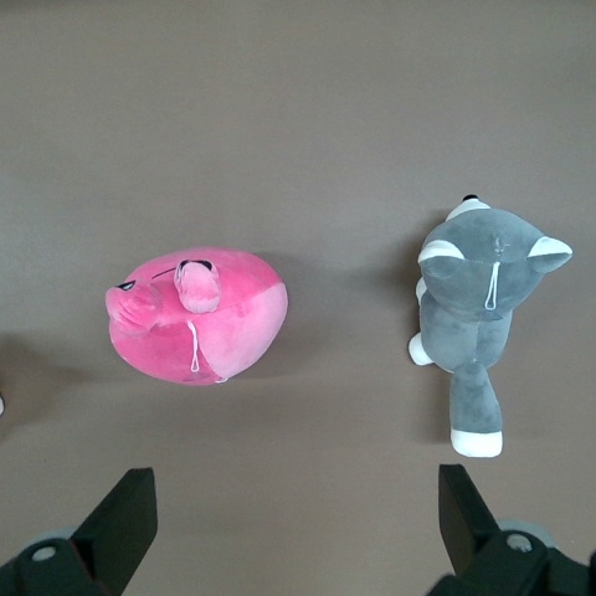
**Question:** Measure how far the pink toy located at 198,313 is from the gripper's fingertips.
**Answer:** approximately 0.299 m

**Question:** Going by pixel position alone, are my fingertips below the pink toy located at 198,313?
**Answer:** yes

